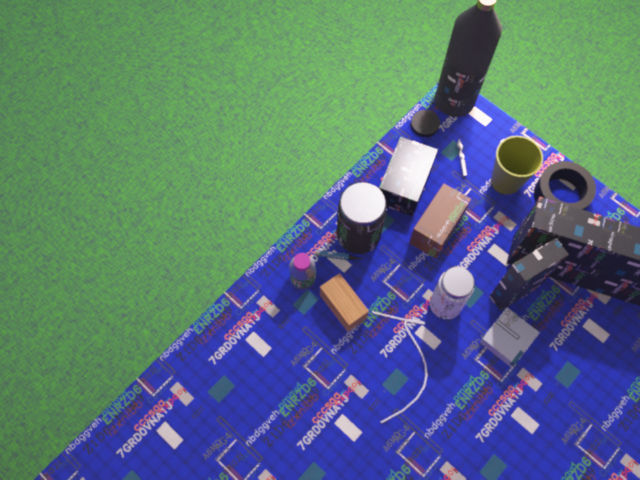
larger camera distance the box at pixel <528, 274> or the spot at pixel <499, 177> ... The spot at pixel <499, 177>
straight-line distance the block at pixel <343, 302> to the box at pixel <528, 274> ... 0.33 meters
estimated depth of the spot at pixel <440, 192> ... 1.34 meters
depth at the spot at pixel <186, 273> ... 2.09 meters
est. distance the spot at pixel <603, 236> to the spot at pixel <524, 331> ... 0.22 meters
